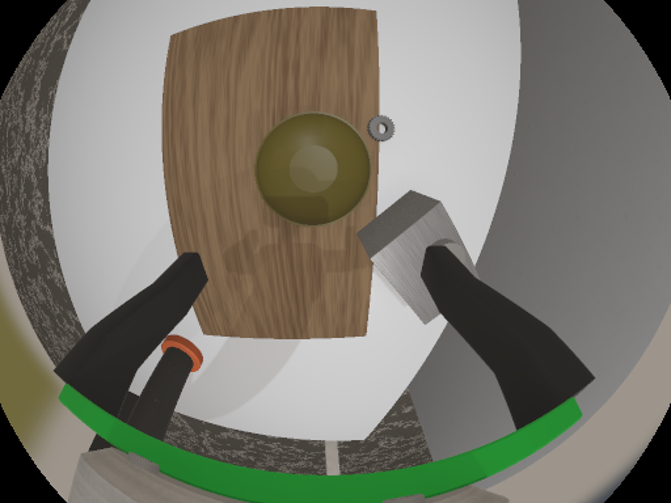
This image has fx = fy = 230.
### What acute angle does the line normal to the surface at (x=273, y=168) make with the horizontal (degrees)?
57 degrees

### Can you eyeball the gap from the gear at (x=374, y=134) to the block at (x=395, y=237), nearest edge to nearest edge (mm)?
70 mm

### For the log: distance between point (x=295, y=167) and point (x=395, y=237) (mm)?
139 mm

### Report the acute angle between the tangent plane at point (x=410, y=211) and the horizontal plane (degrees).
90 degrees

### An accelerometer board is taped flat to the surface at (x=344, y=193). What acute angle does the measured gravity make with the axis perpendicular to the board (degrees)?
33 degrees

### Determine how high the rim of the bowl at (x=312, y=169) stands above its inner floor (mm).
28 mm

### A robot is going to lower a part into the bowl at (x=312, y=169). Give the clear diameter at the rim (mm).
121 mm

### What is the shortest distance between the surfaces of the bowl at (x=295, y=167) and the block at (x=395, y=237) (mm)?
33 mm

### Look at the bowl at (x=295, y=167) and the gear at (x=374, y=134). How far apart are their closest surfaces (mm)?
21 mm

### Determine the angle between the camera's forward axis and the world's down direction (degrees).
23 degrees

